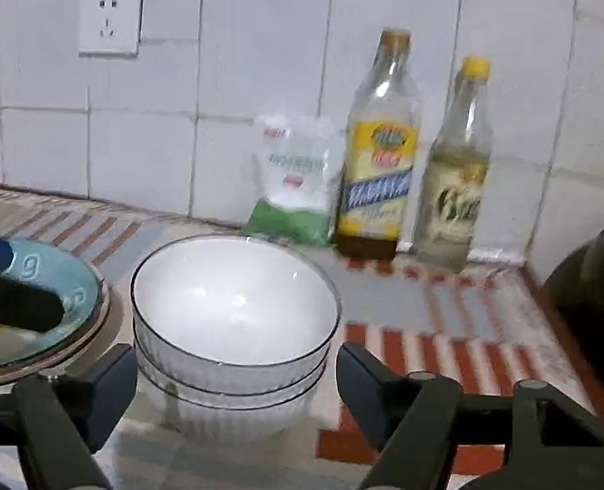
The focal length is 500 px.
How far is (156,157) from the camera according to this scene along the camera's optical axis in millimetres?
633

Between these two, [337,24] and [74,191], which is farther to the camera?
[74,191]

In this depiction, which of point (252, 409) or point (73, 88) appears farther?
point (73, 88)

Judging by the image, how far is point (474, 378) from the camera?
0.401m

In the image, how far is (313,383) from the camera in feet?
0.921

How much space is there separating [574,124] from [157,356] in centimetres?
56.7

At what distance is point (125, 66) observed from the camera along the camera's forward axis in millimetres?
588

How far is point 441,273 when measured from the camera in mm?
583

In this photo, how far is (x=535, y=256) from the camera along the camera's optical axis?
2.090 feet

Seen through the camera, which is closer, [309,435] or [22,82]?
[309,435]

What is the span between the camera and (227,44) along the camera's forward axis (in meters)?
0.570

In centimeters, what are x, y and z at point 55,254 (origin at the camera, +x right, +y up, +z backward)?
(-21.6, -0.9, -40.9)

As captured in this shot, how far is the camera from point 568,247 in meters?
0.626

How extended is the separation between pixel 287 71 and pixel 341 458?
441mm

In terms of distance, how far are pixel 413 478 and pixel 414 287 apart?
1.609ft

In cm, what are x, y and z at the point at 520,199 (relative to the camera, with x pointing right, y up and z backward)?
(28.4, 5.7, -61.0)

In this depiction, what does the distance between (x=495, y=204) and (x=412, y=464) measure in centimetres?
60.2
